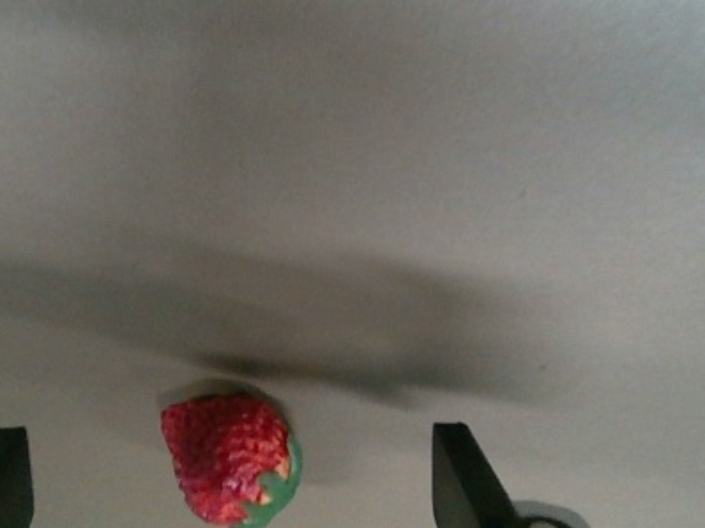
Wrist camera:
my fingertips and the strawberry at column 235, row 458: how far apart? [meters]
0.005
